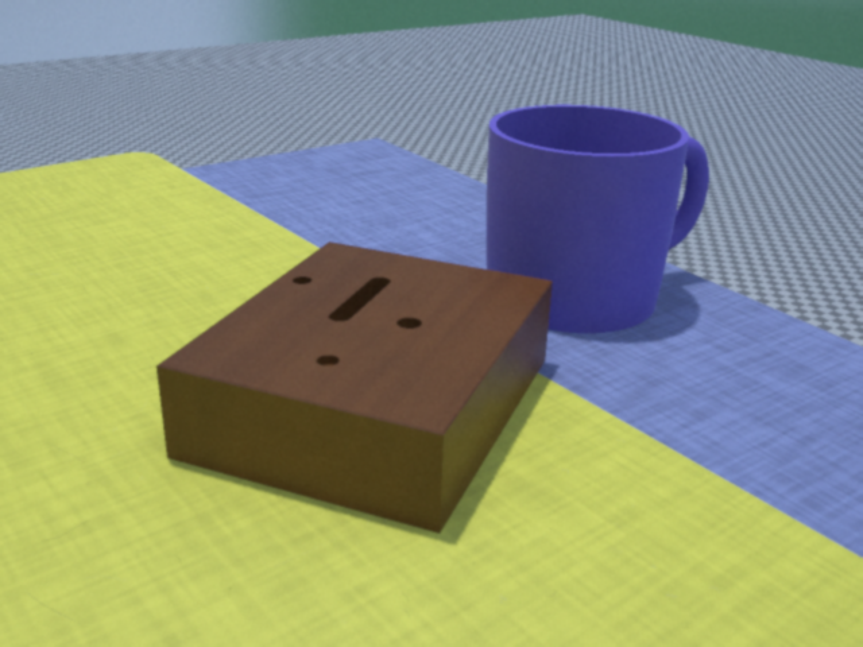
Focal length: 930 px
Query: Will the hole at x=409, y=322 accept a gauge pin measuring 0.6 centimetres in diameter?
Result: yep
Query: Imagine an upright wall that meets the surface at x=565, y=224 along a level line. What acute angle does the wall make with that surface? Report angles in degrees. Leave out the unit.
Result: 2
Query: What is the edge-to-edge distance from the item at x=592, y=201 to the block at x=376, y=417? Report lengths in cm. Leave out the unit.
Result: 2.4
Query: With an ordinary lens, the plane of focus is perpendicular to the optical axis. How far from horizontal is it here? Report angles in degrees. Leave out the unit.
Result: 64
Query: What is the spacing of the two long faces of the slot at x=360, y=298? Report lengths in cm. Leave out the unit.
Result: 0.8
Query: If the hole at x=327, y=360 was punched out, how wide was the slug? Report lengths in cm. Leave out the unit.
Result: 0.7
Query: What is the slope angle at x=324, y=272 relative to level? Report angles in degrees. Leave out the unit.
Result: 0
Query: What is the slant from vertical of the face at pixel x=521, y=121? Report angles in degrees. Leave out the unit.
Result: 0
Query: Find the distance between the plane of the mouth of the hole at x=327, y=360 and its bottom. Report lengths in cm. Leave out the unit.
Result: 0.3
